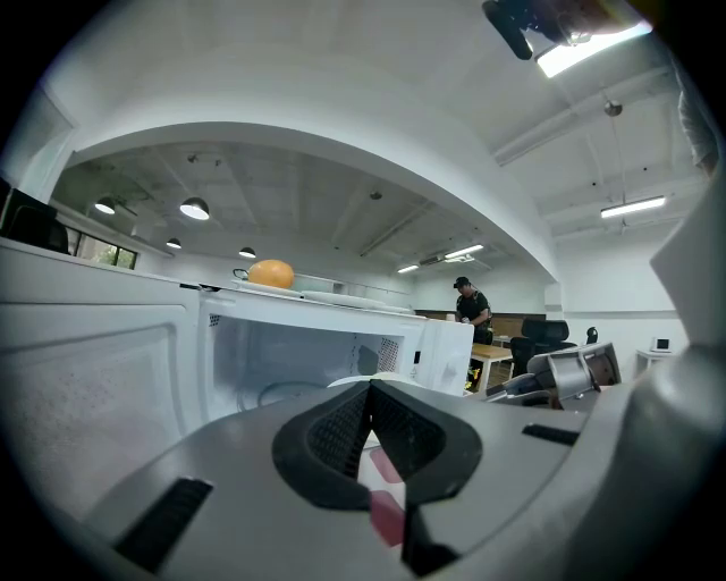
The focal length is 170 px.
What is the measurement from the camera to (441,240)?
151.45 inches

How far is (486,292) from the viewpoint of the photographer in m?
4.388

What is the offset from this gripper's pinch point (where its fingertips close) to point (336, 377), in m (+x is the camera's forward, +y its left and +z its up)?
(0.364, 0.093, -0.200)

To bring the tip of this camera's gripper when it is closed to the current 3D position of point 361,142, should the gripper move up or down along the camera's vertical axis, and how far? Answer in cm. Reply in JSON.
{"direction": "up", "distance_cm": 121.2}

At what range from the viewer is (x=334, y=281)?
201.47 inches

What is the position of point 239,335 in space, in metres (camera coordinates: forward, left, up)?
(0.343, 0.293, -0.101)

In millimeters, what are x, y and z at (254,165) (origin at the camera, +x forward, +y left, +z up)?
(2221, 1884, 2175)

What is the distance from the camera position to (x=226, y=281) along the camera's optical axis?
412.8cm

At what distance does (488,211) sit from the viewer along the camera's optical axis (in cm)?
158.9

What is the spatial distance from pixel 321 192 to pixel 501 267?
492.3 cm

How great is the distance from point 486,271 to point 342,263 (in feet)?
14.234

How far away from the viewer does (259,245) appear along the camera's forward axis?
4430 mm

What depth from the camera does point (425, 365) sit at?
0.266 m

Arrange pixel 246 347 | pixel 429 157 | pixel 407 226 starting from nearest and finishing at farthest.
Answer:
pixel 246 347, pixel 429 157, pixel 407 226

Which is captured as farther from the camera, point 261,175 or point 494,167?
point 261,175

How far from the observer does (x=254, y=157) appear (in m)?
2.065

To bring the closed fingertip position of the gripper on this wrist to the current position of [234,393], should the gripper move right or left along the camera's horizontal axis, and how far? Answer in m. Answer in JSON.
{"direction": "left", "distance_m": 0.262}

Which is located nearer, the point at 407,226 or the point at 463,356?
the point at 463,356

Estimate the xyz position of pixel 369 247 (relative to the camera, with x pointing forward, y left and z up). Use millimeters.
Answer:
(4689, -116, 1240)

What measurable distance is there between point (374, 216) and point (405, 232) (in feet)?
2.769

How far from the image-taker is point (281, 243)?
4622 millimetres

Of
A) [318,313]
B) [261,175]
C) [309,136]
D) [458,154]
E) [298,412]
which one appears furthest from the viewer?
[261,175]

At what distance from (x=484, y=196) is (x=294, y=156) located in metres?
2.718

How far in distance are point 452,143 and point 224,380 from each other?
264.2cm

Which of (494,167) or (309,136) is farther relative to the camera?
(494,167)

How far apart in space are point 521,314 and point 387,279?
3.924m

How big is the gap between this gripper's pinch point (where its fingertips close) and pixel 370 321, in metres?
0.134
